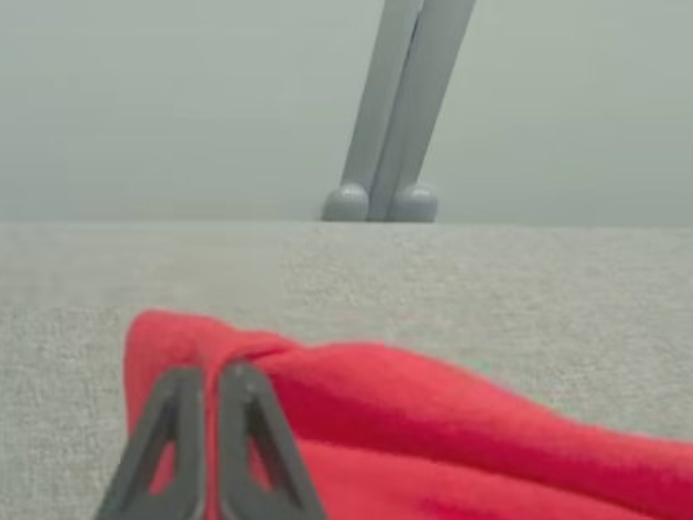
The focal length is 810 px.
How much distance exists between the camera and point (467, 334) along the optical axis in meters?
0.337

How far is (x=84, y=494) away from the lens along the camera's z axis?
0.219m

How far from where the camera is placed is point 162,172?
0.658 m

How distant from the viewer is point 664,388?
13.16 inches

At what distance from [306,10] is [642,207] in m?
0.405

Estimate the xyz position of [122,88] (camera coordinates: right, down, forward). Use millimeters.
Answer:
(-170, -132, 608)

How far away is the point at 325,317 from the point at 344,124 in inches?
15.50

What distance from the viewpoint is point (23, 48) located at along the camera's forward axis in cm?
56.4

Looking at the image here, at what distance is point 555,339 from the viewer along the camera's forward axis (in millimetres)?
347

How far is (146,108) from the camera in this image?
62.3 cm

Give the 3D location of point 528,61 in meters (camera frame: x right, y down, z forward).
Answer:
(0.143, -0.160, 0.722)

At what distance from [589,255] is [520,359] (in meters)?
0.122

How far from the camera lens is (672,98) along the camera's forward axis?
78.8 centimetres

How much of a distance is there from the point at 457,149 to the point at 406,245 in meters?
0.358

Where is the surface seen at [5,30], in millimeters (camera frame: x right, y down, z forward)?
(-241, -166, 554)

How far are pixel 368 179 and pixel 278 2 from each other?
18.0cm

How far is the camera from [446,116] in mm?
725
